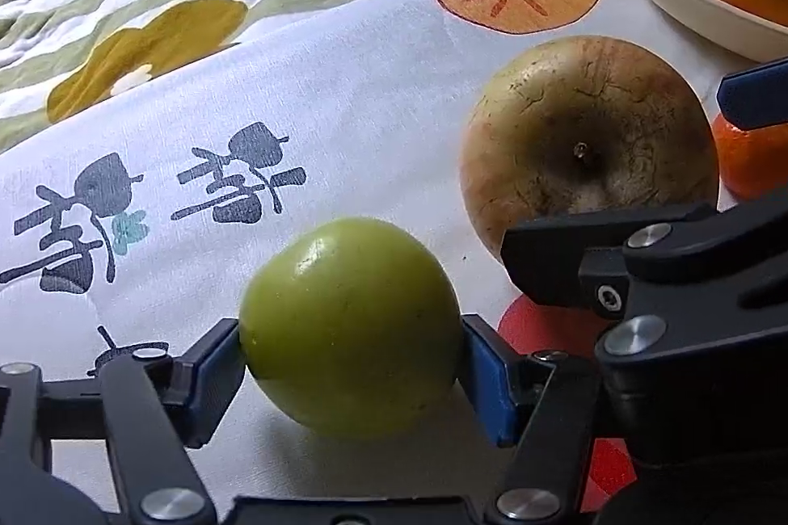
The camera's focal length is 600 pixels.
ok so the green apple at (354,329) and the small tangerine at (762,152), which one is further away from the camera in this shot
[a] the green apple
[b] the small tangerine
b
How wide is the green apple at (354,329), for grasping purposes?
[a] 0.109 m
[b] 0.050 m
b
So how far is the green apple at (354,329) from the small tangerine at (762,152)?
[a] 0.151 m
[b] 0.078 m
a
